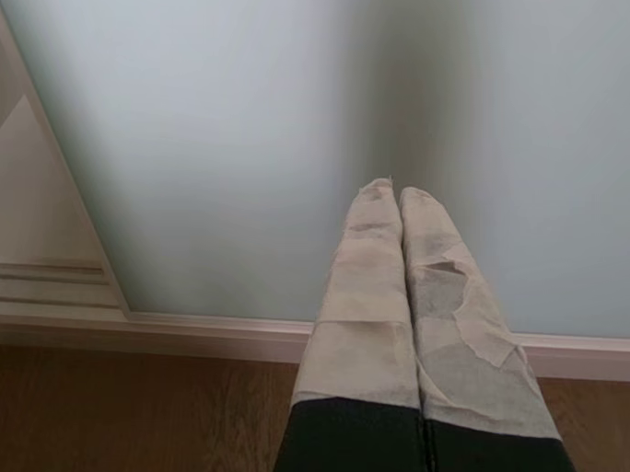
[request] Compute the depth of the wooden floor near (23, 437) in camera coordinates. Measure in centimetres. Answer in JSON.
[reply] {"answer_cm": 81.6}
[request] Estimate the camera's range to point (196, 369). Measure in centimetres. Answer in JSON.
[reply] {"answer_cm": 88.2}
[request] Is point (590, 323) less than 200 centimetres from the camera? Answer in JSON.
[reply] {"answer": true}
[request] Relative to point (138, 176), how far back does point (606, 389) sit? Measure in centimetres. Answer in JSON.
[reply] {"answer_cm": 20.8}
[request] Compute the depth of point (621, 178) in camera coordinates. Measure in centimetres. Answer in JSON.
[reply] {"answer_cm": 61.8}
[request] The wooden floor near (23, 437) to point (606, 389), how far? Measure in centimetres. Answer in JSON.
[reply] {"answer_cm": 81.9}
[request] Checking: how far is point (438, 139) from my camera right now? Measure in centimetres. Answer in JSON.
[reply] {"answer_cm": 59.0}
[request] What's the distance to point (102, 403) from the camera position? Measure in centimetres. Answer in JSON.
[reply] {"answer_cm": 84.8}
